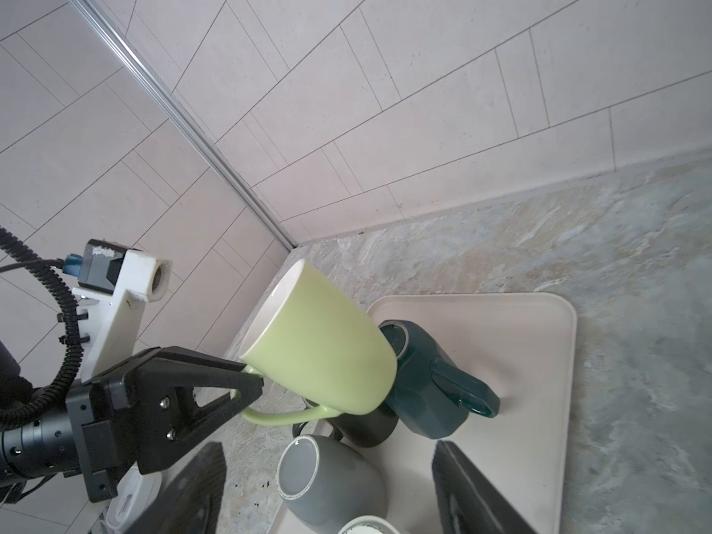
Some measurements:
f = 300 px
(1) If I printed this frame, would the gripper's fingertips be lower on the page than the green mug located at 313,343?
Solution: Yes
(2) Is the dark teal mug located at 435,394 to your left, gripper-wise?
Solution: No
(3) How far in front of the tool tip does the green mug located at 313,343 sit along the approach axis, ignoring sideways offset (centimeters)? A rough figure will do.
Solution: 9 centimeters
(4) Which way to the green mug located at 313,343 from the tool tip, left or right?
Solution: Left
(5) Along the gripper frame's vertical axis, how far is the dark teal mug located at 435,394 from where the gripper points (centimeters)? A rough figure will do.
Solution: 13 centimeters down
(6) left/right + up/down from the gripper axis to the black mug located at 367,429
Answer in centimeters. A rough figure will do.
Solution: 4 centimeters to the right / 20 centimeters down
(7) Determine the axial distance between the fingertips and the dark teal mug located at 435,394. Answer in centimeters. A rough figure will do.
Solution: 15 centimeters
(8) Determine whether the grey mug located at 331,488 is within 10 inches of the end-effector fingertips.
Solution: Yes
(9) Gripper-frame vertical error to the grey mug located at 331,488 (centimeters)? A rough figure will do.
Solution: 19 centimeters down
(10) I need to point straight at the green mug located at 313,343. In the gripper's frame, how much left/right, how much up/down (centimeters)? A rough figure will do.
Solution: 1 centimeter to the left, 3 centimeters down
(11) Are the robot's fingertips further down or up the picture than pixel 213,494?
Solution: Up
